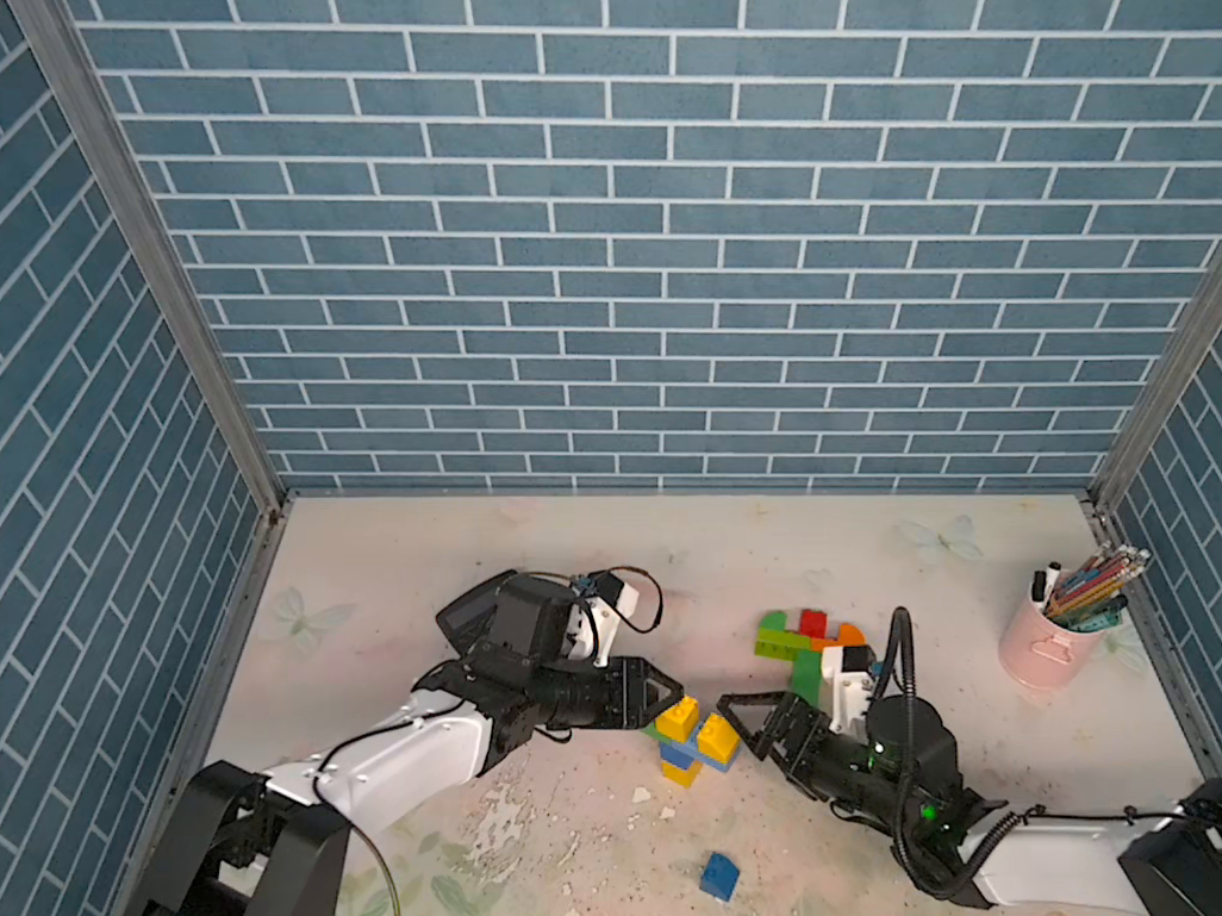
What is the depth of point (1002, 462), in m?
1.243
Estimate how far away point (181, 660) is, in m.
1.056
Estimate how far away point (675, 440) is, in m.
1.201
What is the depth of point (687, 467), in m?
1.244
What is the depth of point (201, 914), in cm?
46.8
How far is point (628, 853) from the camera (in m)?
0.906
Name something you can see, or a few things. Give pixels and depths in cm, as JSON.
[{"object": "pink pencil cup", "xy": [1045, 653], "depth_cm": 98.3}, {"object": "coloured pencils bundle", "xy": [1089, 598], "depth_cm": 96.6}]
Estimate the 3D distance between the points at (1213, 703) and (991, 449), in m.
0.422
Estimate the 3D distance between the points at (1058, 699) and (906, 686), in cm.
46.8
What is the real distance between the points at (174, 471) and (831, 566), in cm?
81.8
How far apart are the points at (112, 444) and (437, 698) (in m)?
0.542
